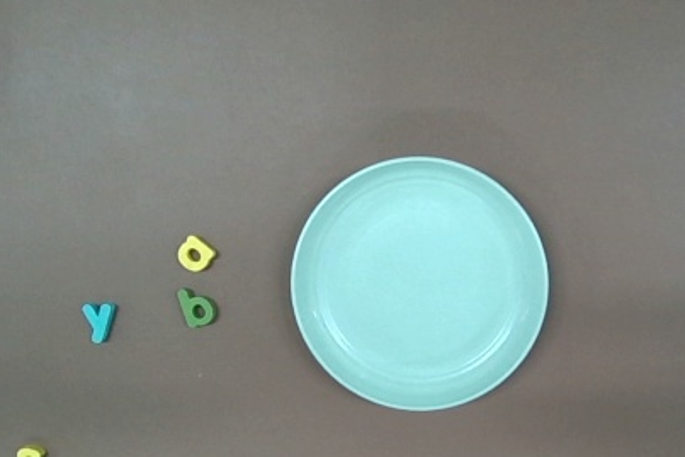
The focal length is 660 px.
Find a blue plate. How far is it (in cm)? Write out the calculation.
Pixel: (418, 264)
Edges: (291, 284), (548, 284)
Size in the image = 548 - 291 = 257 px
Real size ≈ 19.9 cm
Distance from the camera = focal length × real size / size in the image = 660 × 19.9 / 257 = 51.1 cm
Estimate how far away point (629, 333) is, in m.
0.54
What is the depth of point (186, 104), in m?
0.51
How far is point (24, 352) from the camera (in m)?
0.55
